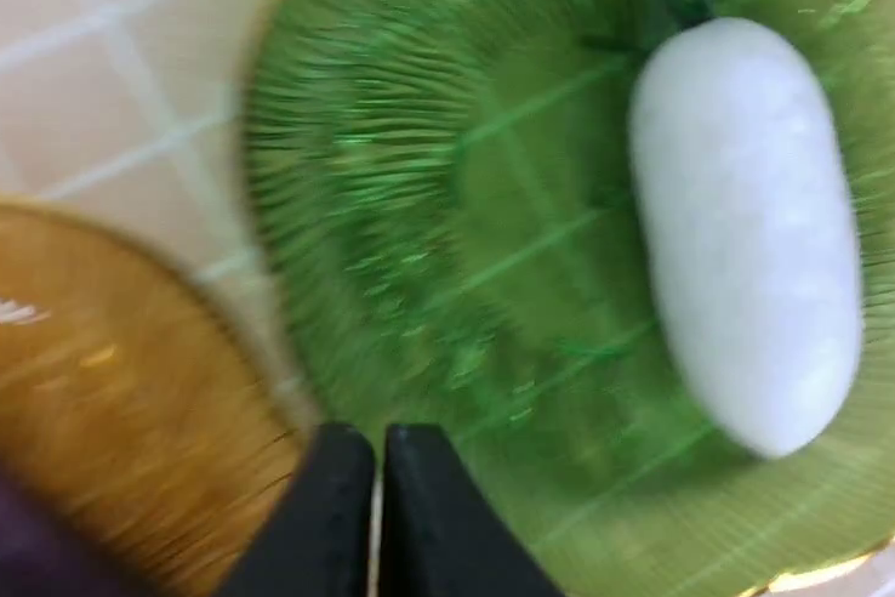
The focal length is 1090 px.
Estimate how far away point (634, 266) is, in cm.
32.8
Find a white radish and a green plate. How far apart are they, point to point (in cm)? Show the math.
White radish: pixel (747, 227), depth ~ 28.3 cm
Green plate: pixel (402, 182), depth ~ 30.2 cm
Offset in the image plane ~ 8.9 cm
Depth offset = 30.2 - 28.3 = 1.9 cm
Straight-line distance = sqrt(offset in the image plane**2 + depth offset**2) = sqrt(8.9**2 + 1.9**2) = 9.1 cm
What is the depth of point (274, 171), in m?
0.291
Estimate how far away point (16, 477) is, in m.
0.264
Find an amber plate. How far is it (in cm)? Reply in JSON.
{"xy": [61, 317], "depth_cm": 26.4}
